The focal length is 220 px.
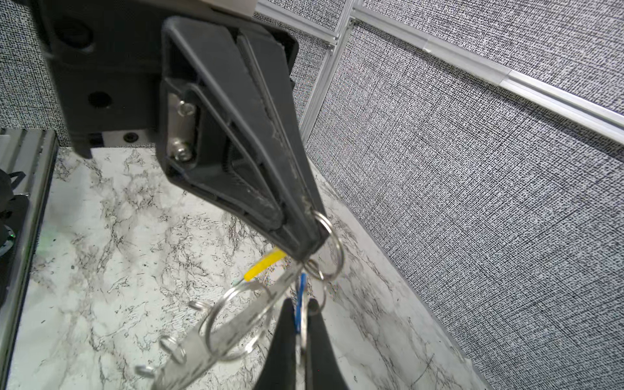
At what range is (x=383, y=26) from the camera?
61.0 cm

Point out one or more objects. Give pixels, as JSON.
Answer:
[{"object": "blue key", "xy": [299, 292]}, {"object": "flat perforated strip", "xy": [236, 321]}, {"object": "small split ring", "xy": [339, 251]}]

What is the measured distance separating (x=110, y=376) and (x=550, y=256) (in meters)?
0.742

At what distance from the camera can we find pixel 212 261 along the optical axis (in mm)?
442

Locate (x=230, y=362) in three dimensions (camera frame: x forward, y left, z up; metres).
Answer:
(0.339, 0.112, -0.255)

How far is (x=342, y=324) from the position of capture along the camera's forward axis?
0.447 metres

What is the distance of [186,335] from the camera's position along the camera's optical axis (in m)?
0.339

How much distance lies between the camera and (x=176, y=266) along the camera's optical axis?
0.412 m

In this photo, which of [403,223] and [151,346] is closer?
[151,346]

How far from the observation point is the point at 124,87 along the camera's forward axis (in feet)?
0.260

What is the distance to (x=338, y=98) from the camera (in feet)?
2.603

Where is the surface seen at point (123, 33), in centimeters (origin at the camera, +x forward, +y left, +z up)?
(6.5, 5.4, 4.3)

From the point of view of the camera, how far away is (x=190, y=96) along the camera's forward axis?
0.077 m

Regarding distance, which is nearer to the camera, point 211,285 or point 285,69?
point 285,69

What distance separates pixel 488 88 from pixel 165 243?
28.84 inches

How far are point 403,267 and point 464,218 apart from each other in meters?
0.212

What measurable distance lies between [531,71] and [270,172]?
59.3 centimetres

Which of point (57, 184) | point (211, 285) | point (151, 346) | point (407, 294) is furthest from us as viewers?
point (407, 294)
